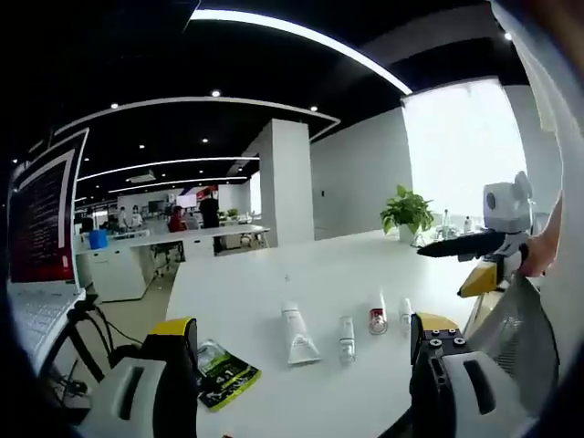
Query: How far does the spot at pixel 147,169 lie from the point of view of this shot?
a) 2.35 m
b) 4.13 m
Result: b) 4.13 m
Query: the camera and the spot at pixel 355,183 less than 8 m apart?
a) No
b) Yes
Result: b) Yes
Query: Of the spot at pixel 340,77 and the spot at pixel 359,217, which has the smaller depth?
a) the spot at pixel 359,217
b) the spot at pixel 340,77
Result: b) the spot at pixel 340,77
Query: What distance separates the spot at pixel 360,149 from the camera?
a) 1.62 m
b) 3.19 m
Result: b) 3.19 m
Query: Let me know the depth of the spot at pixel 233,179.
a) 5.58 m
b) 3.45 m
c) 9.03 m
Result: a) 5.58 m
